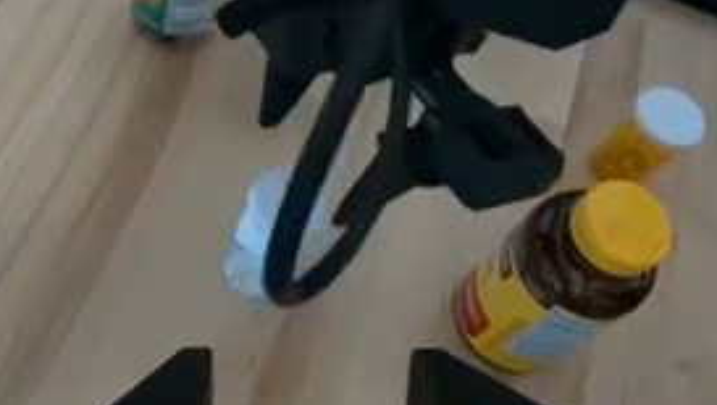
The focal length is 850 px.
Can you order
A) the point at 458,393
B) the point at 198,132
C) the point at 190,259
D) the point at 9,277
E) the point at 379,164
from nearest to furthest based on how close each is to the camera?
1. the point at 458,393
2. the point at 379,164
3. the point at 9,277
4. the point at 190,259
5. the point at 198,132

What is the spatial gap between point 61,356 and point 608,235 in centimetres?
29.2

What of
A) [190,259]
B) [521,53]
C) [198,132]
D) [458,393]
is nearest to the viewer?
[458,393]

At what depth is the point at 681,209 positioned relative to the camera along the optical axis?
626mm

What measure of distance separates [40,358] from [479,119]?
274 millimetres

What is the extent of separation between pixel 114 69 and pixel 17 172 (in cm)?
9.9

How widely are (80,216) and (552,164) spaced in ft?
0.93

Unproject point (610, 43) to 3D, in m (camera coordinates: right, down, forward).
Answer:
(0.189, -0.121, 0.687)

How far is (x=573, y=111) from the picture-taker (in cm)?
64.4

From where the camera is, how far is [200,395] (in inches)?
3.47

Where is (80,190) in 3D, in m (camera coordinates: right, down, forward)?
(-0.170, -0.008, 0.503)

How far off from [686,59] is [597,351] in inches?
10.73

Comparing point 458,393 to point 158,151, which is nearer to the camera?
point 458,393

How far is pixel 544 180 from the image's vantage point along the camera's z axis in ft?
1.14

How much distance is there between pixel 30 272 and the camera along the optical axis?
1.541ft

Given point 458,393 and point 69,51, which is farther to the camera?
point 69,51

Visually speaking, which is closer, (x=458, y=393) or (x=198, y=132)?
(x=458, y=393)

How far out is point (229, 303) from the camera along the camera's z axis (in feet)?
1.63

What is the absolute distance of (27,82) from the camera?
52.8 centimetres

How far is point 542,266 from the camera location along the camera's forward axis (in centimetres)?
44.8

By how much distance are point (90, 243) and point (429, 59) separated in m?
0.25

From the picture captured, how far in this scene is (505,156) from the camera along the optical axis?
13.03 inches

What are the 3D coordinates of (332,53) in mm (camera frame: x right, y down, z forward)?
(-11, -55, 322)
